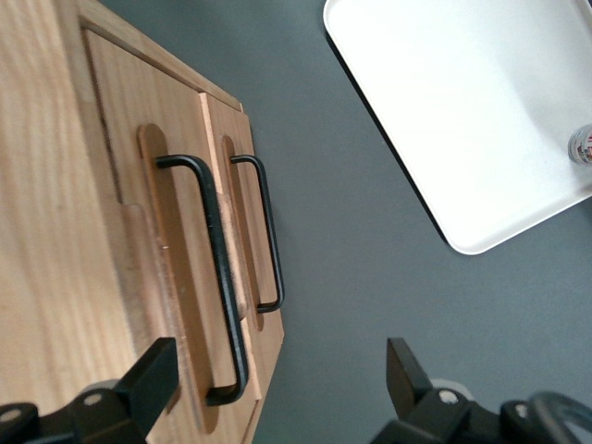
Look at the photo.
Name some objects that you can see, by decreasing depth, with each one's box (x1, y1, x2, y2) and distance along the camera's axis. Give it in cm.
1. white tray: [324, 0, 592, 254], 44.8 cm
2. wooden cabinet: [0, 0, 283, 443], 19.5 cm

